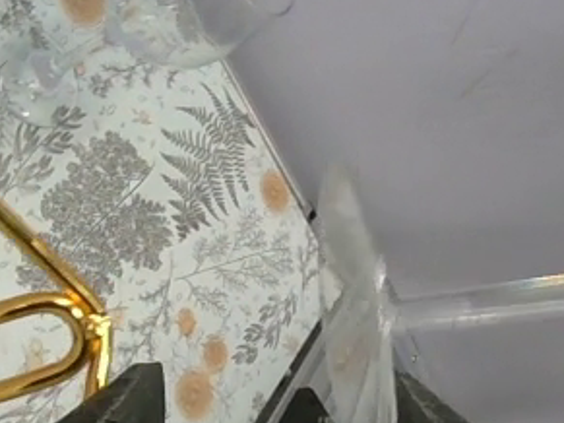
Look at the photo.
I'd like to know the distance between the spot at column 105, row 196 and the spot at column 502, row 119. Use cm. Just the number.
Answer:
33.5
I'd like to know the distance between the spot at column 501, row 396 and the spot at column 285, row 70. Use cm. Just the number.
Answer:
44.5
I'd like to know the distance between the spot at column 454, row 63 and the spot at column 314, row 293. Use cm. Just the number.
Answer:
24.4
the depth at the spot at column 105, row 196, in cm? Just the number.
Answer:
54.8
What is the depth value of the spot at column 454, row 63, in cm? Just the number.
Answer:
64.0
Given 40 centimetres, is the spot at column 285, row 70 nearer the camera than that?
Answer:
no
